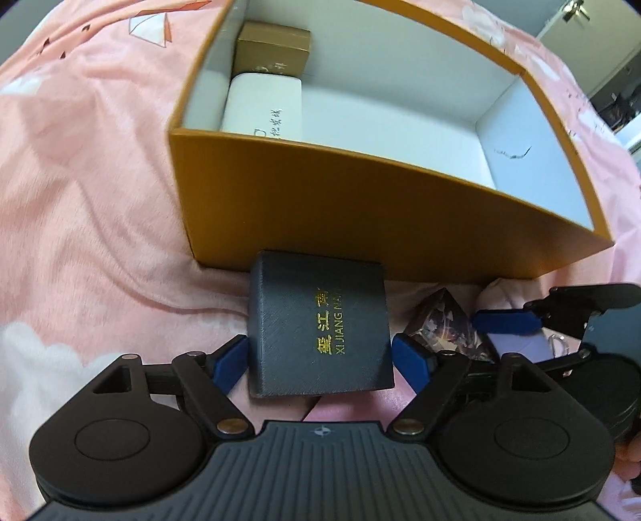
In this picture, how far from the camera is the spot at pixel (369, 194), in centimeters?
10.7 cm
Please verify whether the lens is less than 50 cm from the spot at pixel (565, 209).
yes
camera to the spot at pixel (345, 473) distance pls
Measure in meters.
0.047 m
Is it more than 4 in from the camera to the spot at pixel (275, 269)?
yes
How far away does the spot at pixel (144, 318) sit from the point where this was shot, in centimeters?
13.2 cm
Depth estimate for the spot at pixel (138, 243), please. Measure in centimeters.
14.3 cm
